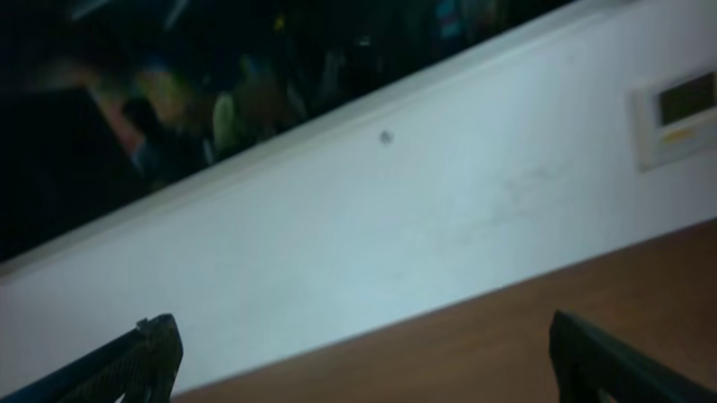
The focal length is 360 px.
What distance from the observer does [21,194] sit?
661 mm

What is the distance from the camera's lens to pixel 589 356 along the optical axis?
0.253 ft

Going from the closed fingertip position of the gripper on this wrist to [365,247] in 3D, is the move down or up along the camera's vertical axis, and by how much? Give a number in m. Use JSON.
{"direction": "down", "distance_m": 0.047}

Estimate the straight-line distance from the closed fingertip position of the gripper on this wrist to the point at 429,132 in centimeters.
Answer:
48.8

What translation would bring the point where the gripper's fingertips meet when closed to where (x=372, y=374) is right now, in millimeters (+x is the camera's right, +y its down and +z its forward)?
(29, 254, 504)

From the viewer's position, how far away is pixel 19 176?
0.648 m

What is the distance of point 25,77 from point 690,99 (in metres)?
1.024

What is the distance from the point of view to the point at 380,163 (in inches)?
22.39

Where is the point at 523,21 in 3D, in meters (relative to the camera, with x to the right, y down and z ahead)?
(0.241, -0.255, 0.515)

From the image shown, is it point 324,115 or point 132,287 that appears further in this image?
point 132,287

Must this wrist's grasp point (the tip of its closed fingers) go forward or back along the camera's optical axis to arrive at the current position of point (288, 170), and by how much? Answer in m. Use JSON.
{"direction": "forward", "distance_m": 0.481}

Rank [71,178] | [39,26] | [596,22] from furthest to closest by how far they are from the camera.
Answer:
[71,178] → [39,26] → [596,22]

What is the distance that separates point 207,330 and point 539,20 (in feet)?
2.508

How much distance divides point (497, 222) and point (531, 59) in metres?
0.253

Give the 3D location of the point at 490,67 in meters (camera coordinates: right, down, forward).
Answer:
(0.191, -0.188, 0.513)

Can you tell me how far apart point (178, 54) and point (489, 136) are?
494mm

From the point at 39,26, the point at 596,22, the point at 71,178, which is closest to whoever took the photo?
the point at 596,22

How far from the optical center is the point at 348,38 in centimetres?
53.9

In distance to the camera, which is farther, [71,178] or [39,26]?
[71,178]

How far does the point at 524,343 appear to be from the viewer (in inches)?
20.96

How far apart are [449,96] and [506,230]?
24.5 centimetres

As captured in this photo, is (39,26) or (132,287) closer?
(39,26)

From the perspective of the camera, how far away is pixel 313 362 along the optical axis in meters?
0.681

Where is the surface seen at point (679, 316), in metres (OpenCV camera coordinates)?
(0.425, 0.152, 0.472)

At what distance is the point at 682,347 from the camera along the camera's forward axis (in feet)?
1.436

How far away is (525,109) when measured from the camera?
1.746 feet

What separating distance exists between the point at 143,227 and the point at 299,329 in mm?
334
